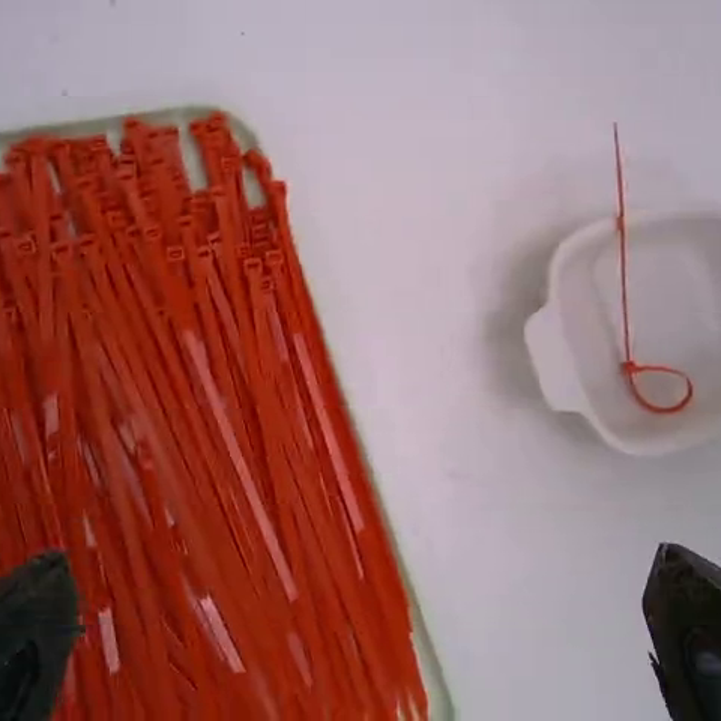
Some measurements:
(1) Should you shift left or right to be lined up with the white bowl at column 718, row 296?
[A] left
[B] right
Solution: B
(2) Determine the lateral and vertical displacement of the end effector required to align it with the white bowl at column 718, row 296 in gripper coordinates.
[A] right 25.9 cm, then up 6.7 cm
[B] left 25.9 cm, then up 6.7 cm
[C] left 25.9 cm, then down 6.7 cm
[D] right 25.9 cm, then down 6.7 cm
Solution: D
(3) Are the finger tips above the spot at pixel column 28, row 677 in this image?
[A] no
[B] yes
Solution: B
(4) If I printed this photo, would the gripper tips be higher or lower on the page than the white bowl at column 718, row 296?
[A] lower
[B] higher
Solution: A
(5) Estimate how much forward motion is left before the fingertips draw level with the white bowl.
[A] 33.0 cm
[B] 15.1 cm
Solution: A
